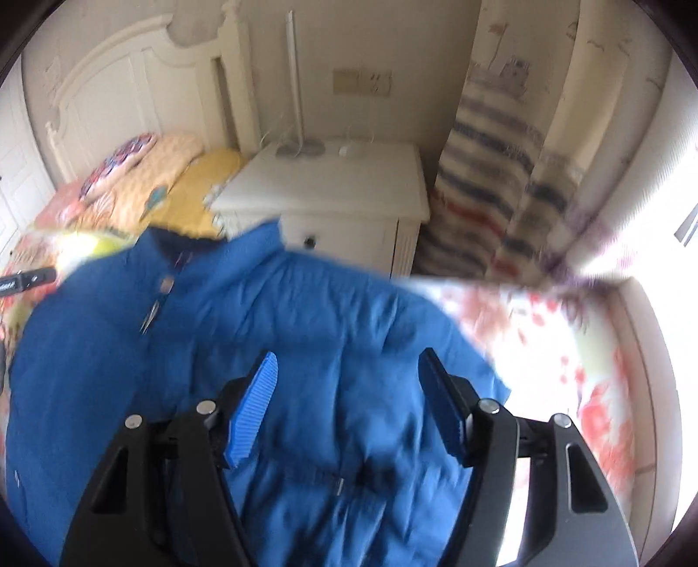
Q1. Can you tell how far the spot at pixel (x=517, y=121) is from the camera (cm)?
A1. 36.8

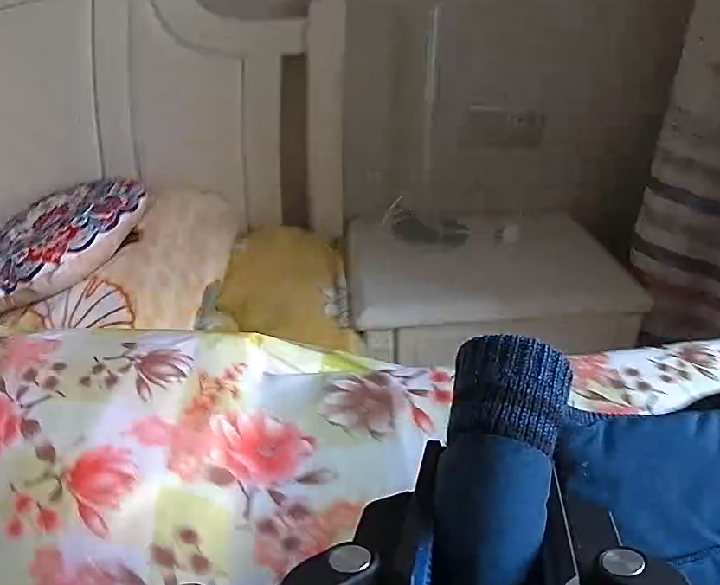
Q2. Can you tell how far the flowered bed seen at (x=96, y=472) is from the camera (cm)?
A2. 31.2

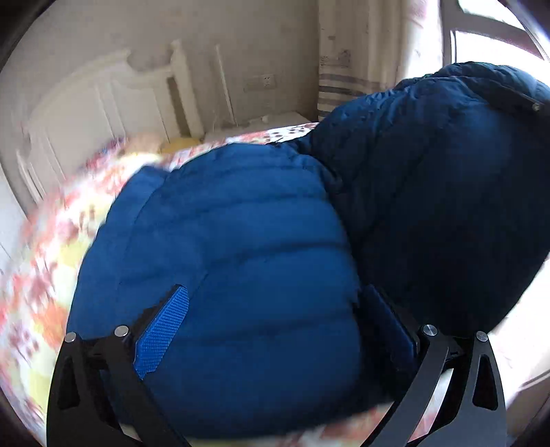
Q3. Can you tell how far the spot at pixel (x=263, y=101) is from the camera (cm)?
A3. 99.6

